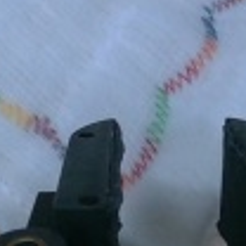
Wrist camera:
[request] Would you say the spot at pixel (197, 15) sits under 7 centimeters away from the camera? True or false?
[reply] false
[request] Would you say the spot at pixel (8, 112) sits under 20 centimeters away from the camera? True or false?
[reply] true
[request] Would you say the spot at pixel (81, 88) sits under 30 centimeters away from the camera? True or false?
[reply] true
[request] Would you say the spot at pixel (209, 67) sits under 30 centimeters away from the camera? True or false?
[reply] true
